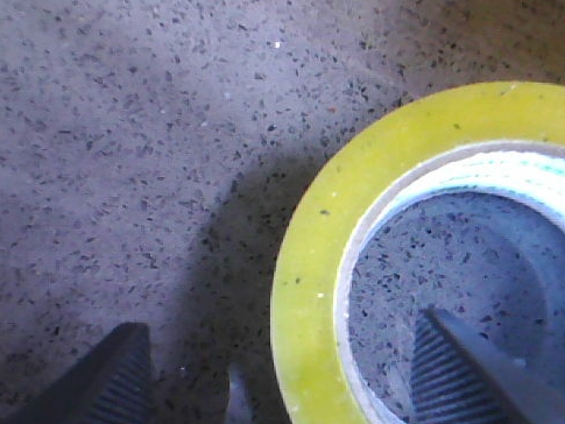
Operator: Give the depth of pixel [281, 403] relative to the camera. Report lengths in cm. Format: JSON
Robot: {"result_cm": 18.2}
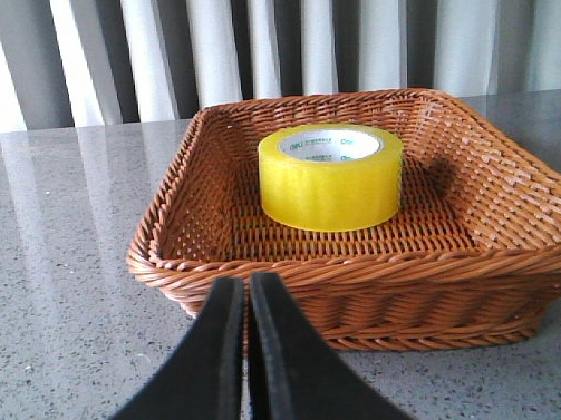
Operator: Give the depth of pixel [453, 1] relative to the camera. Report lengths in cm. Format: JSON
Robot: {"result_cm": 69.5}
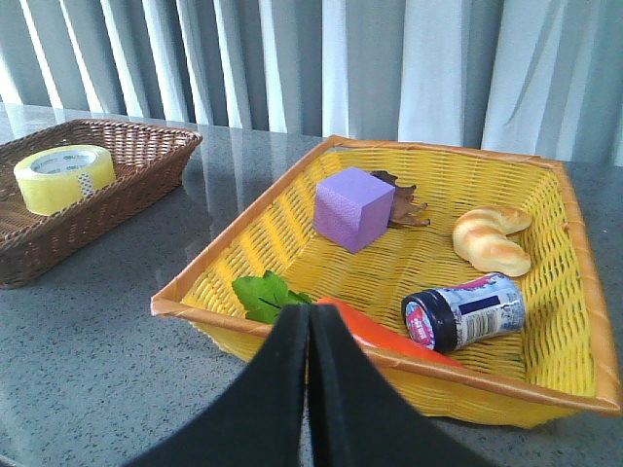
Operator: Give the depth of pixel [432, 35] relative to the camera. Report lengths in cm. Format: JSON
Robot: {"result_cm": 69.3}
